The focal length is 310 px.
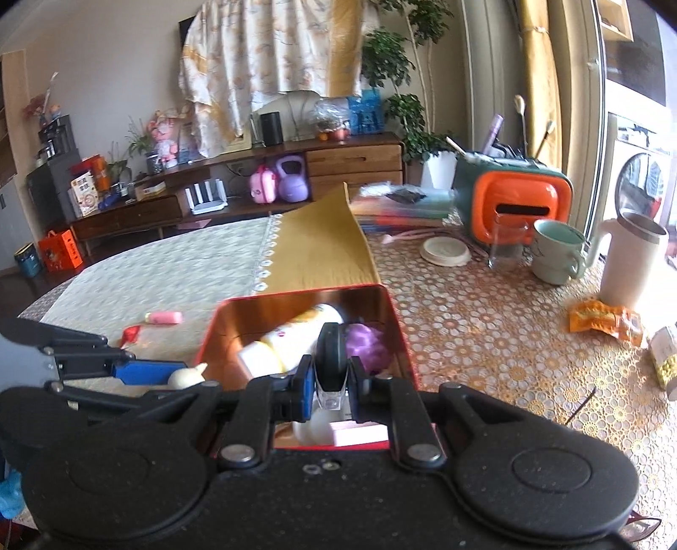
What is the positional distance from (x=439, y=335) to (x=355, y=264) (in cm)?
19.1

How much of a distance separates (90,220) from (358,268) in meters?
2.37

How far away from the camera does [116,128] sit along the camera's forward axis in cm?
174.4

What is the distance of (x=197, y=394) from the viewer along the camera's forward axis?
0.263 feet

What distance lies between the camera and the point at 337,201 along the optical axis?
614 mm

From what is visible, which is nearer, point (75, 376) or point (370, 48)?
point (75, 376)

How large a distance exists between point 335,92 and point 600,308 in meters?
1.72

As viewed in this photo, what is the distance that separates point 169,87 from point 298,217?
5.990 ft

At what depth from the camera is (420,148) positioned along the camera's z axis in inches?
58.27

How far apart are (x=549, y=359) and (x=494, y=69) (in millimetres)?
1534

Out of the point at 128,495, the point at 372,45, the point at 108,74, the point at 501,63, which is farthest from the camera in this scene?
the point at 108,74

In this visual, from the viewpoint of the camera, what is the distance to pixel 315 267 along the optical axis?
1.615 feet

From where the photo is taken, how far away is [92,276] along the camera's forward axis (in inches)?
23.31

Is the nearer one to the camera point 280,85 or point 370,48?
point 370,48

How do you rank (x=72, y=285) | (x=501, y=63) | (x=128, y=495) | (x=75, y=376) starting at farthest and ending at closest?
(x=501, y=63)
(x=72, y=285)
(x=75, y=376)
(x=128, y=495)

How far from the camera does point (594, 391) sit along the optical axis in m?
0.23

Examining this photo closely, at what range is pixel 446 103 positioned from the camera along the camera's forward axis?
1.46 metres

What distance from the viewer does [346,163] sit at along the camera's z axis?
1.58 meters

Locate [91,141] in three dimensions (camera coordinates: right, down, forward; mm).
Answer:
(-1970, -1206, 1791)

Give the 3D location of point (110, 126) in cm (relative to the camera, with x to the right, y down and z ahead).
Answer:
(-171.0, -124.7, 173.2)

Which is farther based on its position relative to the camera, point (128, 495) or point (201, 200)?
point (201, 200)

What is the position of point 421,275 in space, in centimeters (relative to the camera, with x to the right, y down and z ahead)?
(12.9, -2.0, 45.0)

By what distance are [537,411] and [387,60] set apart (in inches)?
65.99
